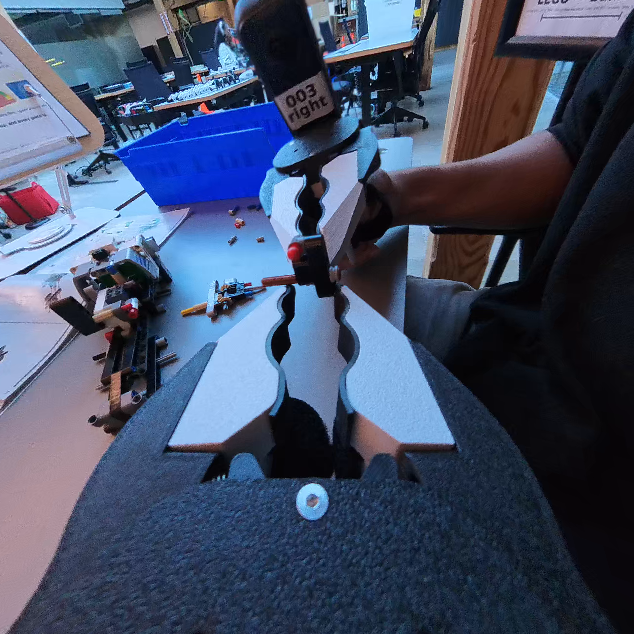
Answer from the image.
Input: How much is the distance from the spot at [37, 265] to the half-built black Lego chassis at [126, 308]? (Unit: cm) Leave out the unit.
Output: 36.0
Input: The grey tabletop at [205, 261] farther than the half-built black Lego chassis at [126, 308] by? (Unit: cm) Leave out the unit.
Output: 11.9
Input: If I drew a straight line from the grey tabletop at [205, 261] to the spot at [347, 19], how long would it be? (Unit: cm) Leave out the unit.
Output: 686.2
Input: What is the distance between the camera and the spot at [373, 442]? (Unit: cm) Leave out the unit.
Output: 6.8
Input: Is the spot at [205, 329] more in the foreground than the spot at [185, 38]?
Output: yes
